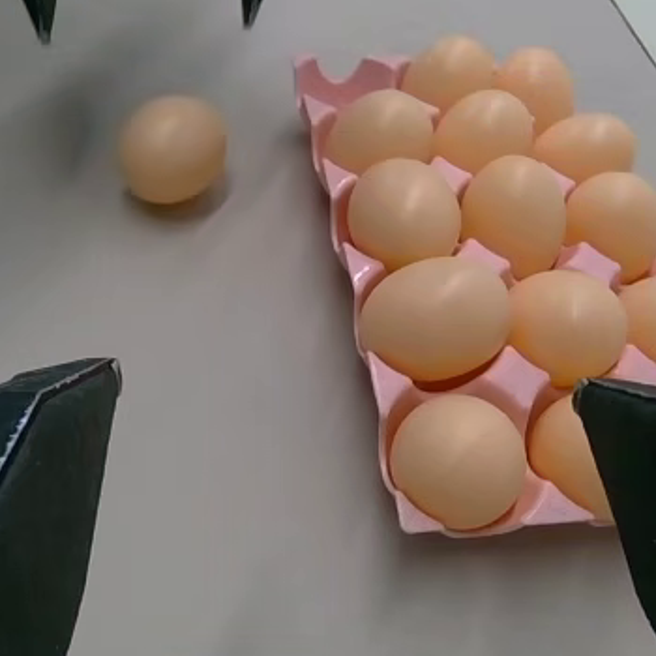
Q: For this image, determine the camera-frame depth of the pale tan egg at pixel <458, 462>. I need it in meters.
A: 0.203
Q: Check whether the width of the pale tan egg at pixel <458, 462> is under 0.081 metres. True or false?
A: true
